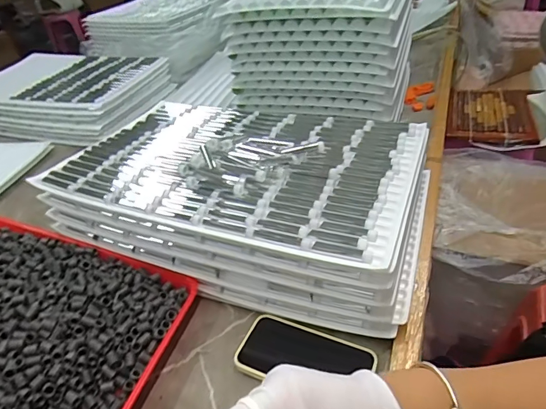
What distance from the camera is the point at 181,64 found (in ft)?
3.999

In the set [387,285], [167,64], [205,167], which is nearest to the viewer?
[387,285]

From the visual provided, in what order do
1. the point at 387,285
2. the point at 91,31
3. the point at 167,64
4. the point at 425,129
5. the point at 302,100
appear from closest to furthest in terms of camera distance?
the point at 387,285
the point at 425,129
the point at 302,100
the point at 167,64
the point at 91,31

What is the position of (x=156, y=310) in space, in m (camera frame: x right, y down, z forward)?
(-0.143, 0.130, 0.495)

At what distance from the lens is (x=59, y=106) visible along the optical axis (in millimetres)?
947

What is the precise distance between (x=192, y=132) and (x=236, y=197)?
8.21 inches

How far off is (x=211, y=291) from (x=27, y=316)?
0.213 metres

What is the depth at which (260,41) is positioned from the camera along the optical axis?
28.57 inches

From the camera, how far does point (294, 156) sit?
1.826ft

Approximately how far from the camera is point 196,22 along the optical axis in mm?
1244

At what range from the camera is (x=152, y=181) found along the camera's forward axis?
0.551 metres

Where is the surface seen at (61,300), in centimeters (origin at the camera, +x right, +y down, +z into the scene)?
(-25.4, 11.5, 48.3)

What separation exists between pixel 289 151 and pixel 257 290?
0.647 feet

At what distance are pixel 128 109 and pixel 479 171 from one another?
35.31 inches

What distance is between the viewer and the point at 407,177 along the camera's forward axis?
1.740 feet

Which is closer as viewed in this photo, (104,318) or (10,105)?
(104,318)

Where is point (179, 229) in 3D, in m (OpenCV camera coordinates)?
(-0.113, 0.030, 0.487)

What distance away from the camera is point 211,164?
538 mm

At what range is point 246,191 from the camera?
20.19 inches

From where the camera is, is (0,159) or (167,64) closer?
(0,159)

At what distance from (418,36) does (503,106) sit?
14.04 inches

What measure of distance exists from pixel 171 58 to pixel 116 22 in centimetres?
21.0

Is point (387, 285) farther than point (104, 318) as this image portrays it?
No
